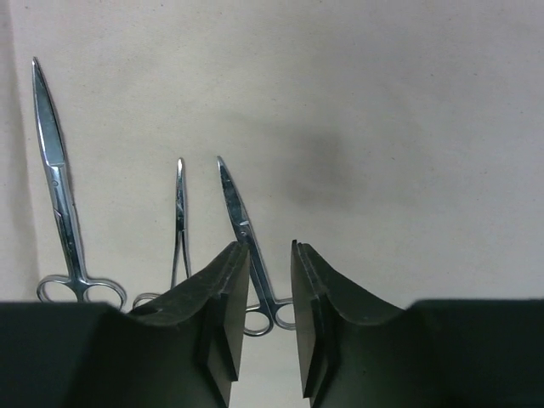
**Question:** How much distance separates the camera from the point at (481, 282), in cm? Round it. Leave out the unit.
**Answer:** 22

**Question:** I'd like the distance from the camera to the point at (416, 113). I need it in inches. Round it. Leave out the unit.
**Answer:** 6

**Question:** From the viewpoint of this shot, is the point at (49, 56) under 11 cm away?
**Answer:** No

